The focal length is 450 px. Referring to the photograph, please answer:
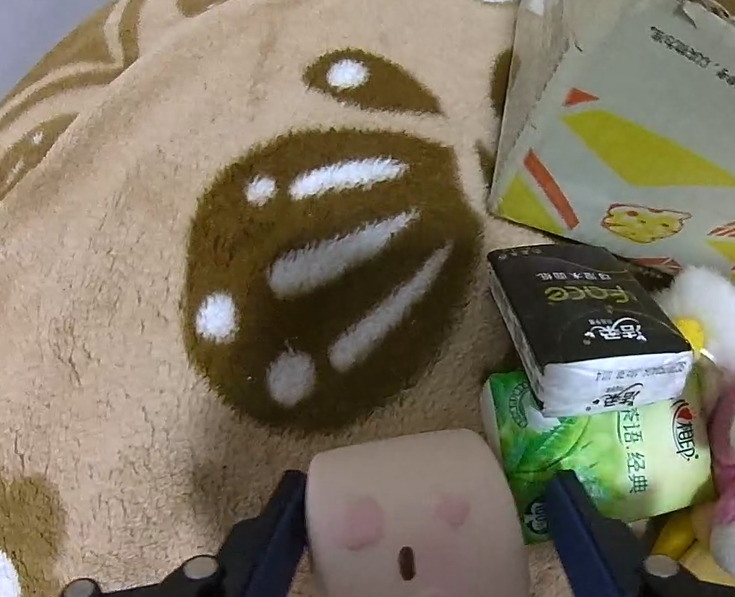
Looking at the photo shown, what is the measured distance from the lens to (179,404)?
0.144 metres

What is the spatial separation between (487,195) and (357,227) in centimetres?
5.2

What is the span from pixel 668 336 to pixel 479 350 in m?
0.067

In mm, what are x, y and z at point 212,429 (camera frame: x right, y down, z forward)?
(-54, 43, 142)

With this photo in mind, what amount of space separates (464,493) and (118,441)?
12.3 centimetres

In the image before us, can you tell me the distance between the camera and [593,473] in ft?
0.352

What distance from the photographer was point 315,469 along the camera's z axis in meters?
0.107

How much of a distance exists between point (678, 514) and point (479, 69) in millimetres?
207

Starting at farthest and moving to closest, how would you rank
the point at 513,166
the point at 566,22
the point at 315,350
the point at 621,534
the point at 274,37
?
the point at 274,37 → the point at 315,350 → the point at 513,166 → the point at 566,22 → the point at 621,534

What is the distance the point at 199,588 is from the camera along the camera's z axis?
0.214ft

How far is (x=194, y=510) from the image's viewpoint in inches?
5.26

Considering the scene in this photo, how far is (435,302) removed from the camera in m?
0.157

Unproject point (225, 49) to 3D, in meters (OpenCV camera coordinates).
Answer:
(-0.073, -0.124, 0.189)

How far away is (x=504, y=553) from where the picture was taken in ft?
0.277

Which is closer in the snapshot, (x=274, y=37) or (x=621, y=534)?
(x=621, y=534)

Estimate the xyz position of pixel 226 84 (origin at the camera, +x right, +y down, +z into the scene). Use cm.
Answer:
(-6.7, -10.0, 18.3)

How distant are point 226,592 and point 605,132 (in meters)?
0.134

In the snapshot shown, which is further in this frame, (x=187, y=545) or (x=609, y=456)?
(x=187, y=545)

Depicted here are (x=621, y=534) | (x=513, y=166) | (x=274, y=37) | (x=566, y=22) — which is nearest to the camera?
(x=621, y=534)

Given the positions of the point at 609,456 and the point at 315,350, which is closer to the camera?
the point at 609,456

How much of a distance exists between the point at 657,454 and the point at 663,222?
7.6cm

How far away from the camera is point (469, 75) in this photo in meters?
0.185

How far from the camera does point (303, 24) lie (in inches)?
7.59
